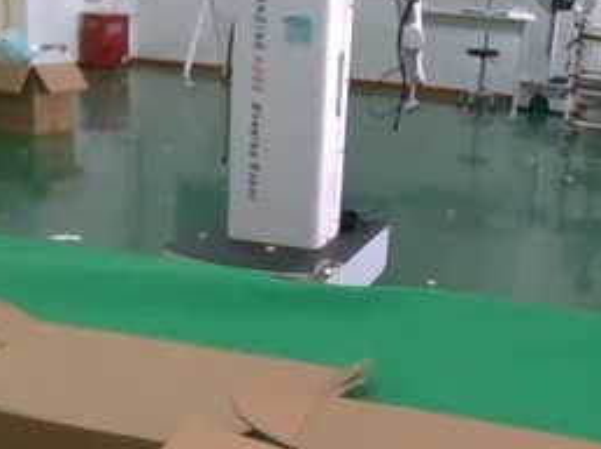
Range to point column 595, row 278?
135.9 inches.
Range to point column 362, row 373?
24.4 inches.
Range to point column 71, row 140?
216.3 inches.
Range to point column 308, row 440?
17.1 inches.
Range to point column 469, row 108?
266.8 inches.
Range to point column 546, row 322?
29.5 inches.
